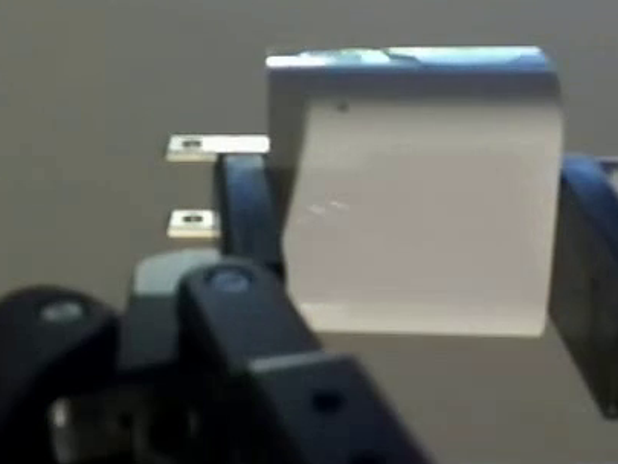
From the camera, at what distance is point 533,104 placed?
15.7 cm

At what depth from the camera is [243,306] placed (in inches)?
4.83

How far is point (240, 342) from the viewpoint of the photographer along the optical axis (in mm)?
114

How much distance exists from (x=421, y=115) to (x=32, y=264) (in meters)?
0.64

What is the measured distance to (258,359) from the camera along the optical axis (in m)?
0.11

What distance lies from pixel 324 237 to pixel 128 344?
45 millimetres

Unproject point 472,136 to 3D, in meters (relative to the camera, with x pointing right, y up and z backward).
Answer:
(0.022, 0.013, -0.157)

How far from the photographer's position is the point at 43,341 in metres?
0.11

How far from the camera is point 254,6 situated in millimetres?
783

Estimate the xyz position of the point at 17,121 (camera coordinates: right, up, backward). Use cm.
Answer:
(-19.6, 7.4, -73.6)

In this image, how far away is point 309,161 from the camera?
15.7cm

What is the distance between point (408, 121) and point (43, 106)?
0.62 metres

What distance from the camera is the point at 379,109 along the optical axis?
0.16 meters

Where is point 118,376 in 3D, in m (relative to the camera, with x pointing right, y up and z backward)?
(-0.020, -0.015, -0.117)

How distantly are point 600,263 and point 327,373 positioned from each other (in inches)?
2.28

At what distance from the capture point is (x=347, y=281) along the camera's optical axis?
16.3 centimetres
